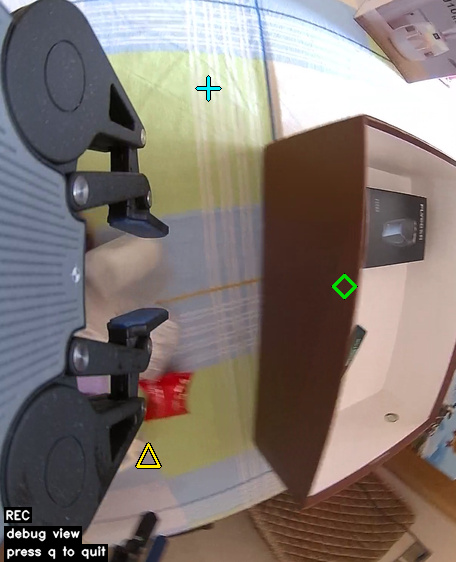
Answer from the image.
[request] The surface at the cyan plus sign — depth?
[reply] 20.3 cm
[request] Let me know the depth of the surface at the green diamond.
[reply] 16.1 cm
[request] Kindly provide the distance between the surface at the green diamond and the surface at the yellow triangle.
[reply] 27.1 cm
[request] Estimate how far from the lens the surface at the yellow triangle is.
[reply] 26.4 cm
